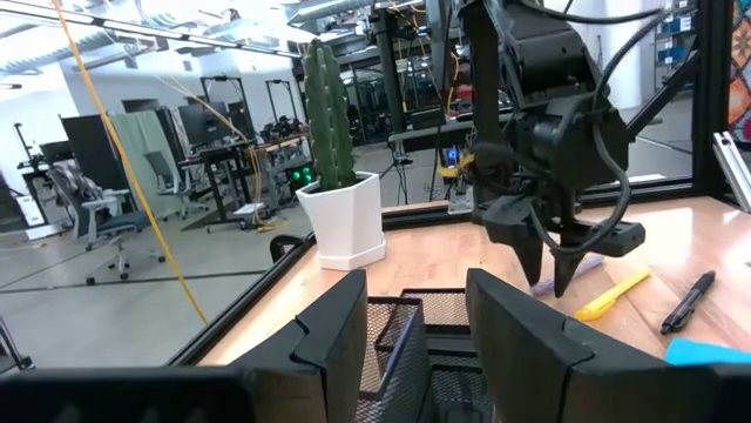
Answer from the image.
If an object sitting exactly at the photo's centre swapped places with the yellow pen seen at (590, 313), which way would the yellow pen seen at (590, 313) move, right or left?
left
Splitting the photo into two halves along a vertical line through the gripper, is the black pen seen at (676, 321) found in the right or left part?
right
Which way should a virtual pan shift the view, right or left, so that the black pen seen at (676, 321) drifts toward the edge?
left
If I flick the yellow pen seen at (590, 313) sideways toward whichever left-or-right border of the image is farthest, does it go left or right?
left
